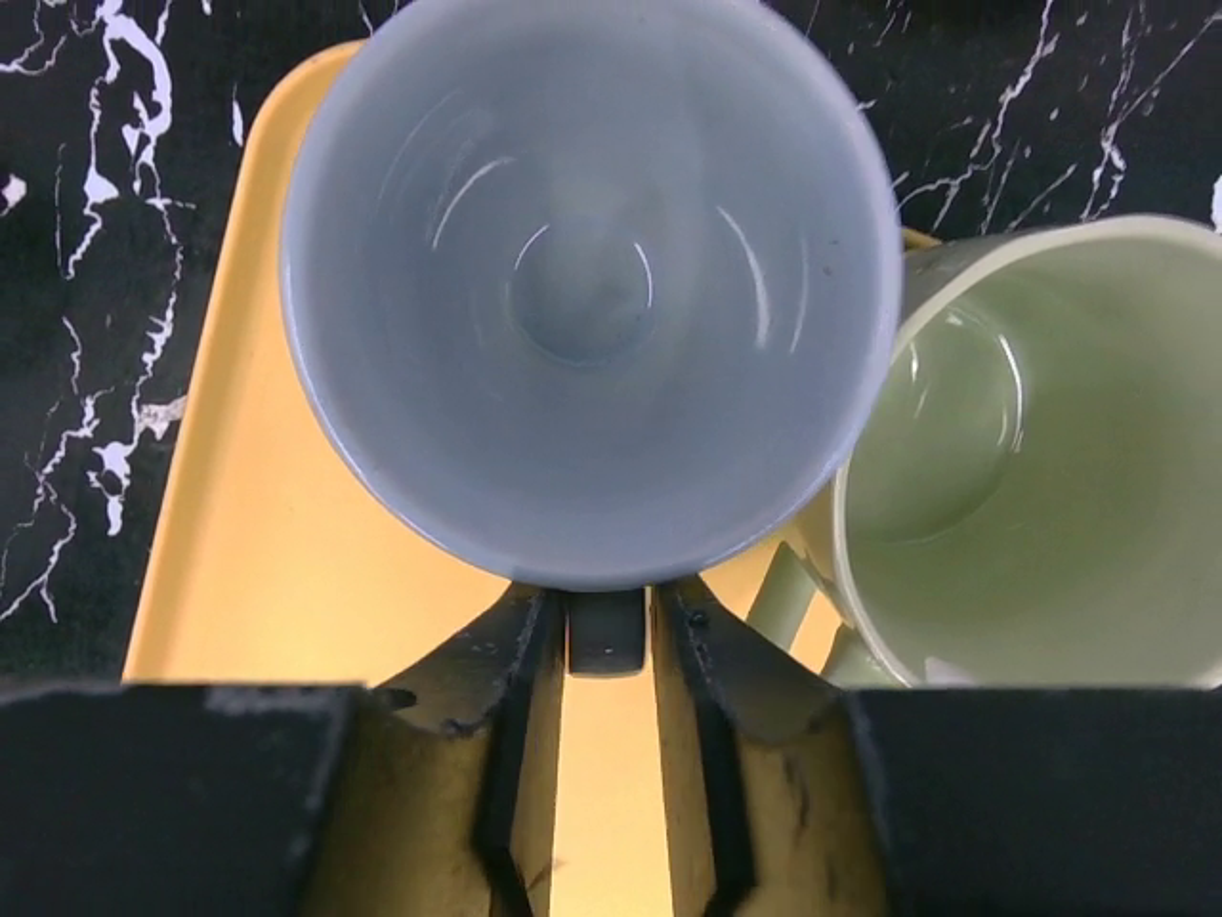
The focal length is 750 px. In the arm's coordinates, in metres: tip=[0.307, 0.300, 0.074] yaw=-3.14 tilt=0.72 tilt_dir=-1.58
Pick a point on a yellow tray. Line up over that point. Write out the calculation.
Yellow tray: pixel (287, 577)
Where the gripper would land: (609, 564)
Gap right in the picture: about -0.089 m
Gap up in the picture: about -0.020 m
Picture right, in the arm's axes = (cos(yaw), sin(yaw)) = (cos(-3.14), sin(-3.14)) = (-1.000, -0.002)
Picture up, in the arm's axes = (-sin(yaw), cos(yaw)) = (0.002, -1.000)
Move = gap right * picture right + gap up * picture up = -0.089 * (-1.000, -0.002) + (-0.020) * (0.002, -1.000) = (0.089, 0.020) m
New position = tip + move = (0.307, 0.300) + (0.089, 0.020) = (0.396, 0.320) m
Distance to move = sqrt(0.089^2 + 0.020^2) = 0.091 m
Lined up to begin with (within 0.02 m)? 0.091 >= 0.02, so no
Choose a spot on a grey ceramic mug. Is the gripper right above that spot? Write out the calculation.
Grey ceramic mug: pixel (592, 243)
Where the gripper would land: (609, 564)
Gap right in the picture: about -0.003 m
Gap up in the picture: about 0.062 m
Picture right, in the arm's axes = (cos(yaw), sin(yaw)) = (cos(-3.14), sin(-3.14)) = (-1.000, -0.002)
Picture up, in the arm's axes = (-sin(yaw), cos(yaw)) = (0.002, -1.000)
Move = gap right * picture right + gap up * picture up = -0.003 * (-1.000, -0.002) + 0.062 * (0.002, -1.000) = (0.003, -0.062) m
New position = tip + move = (0.307, 0.300) + (0.003, -0.062) = (0.310, 0.238) m
Distance to move = sqrt(0.003^2 + (-0.062)^2) = 0.062 m
Lined up (within 0.02 m)? 0.062 >= 0.02, so no
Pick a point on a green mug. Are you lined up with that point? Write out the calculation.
Green mug: pixel (1016, 530)
Where the gripper would land: (609, 564)
Gap right in the picture: about 0.099 m
Gap up in the picture: about -0.001 m
Picture right, in the arm's axes = (cos(yaw), sin(yaw)) = (cos(-3.14), sin(-3.14)) = (-1.000, -0.002)
Picture up, in the arm's axes = (-sin(yaw), cos(yaw)) = (0.002, -1.000)
Move = gap right * picture right + gap up * picture up = 0.099 * (-1.000, -0.002) + (-0.001) * (0.002, -1.000) = (-0.099, 0.001) m
New position = tip + move = (0.307, 0.300) + (-0.099, 0.001) = (0.208, 0.301) m
Distance to move = sqrt((-0.099)^2 + 0.001^2) = 0.099 m
Lined up (within 0.02 m)? 0.099 >= 0.02, so no
